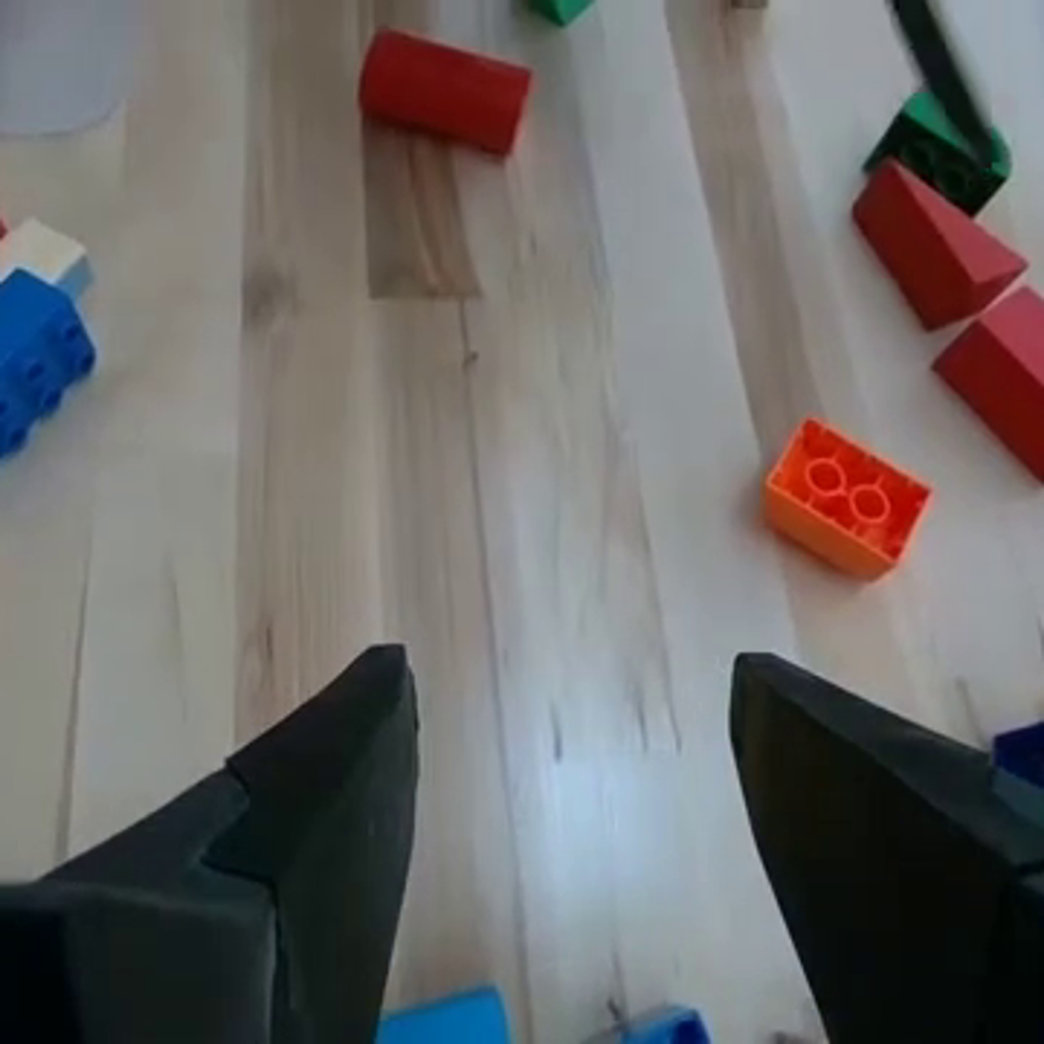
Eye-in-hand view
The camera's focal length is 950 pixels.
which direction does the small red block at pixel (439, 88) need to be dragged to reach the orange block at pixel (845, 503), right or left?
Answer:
Right
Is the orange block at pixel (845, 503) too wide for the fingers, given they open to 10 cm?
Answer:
Nope
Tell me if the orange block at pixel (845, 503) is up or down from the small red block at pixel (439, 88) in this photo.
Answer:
Down
